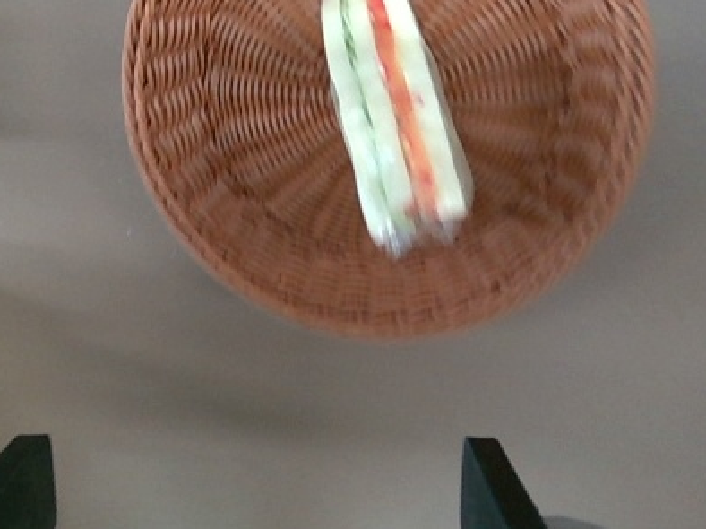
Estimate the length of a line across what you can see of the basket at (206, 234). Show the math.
Actual size: about 28.9 cm
Edge pixels: (122, 72), (653, 72)
Apparent size = 653 - 122 = 531 px
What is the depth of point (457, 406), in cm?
51.3
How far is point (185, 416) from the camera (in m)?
0.557
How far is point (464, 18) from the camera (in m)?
0.399
